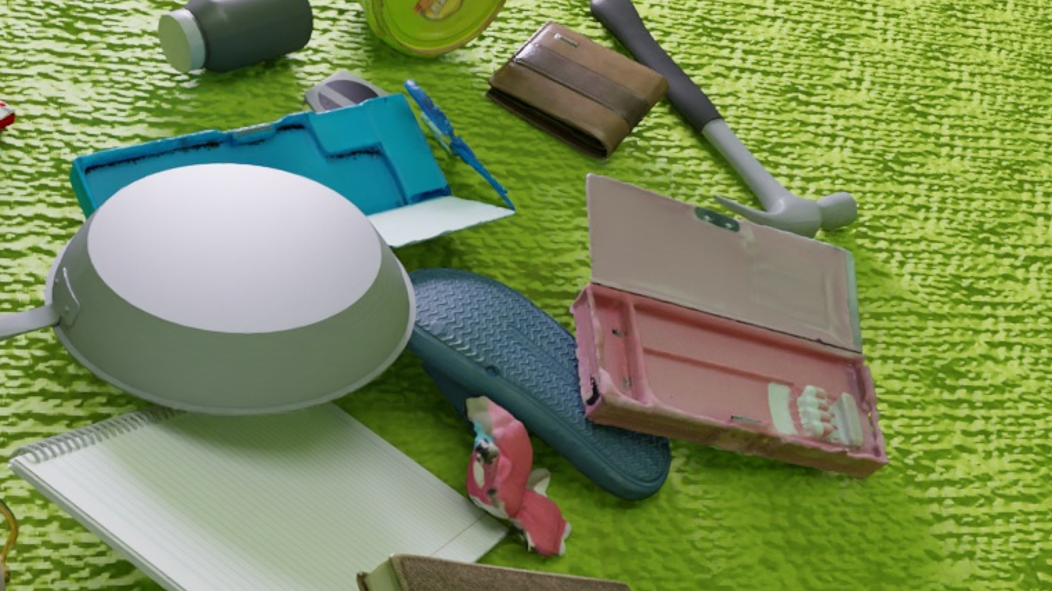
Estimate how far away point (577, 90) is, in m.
1.015
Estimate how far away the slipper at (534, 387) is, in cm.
80.4
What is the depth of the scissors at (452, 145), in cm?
92.7
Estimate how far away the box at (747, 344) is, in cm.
84.7
